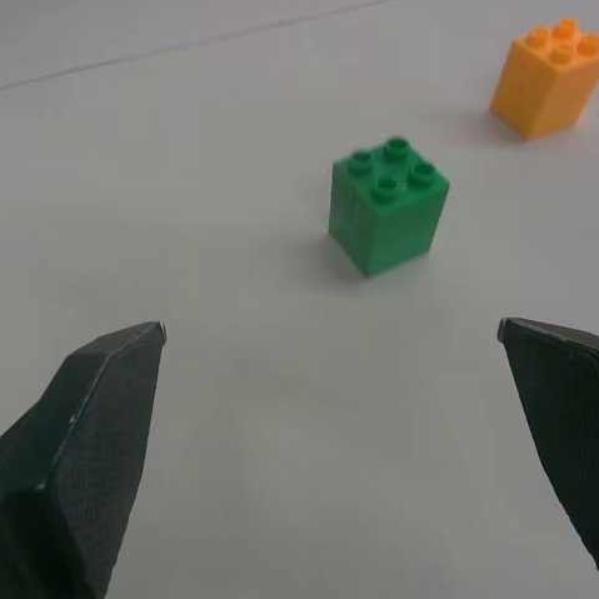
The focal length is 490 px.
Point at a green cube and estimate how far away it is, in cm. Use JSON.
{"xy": [389, 203], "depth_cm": 16.6}
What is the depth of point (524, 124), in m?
0.229
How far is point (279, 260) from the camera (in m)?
0.196
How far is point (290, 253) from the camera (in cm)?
19.8
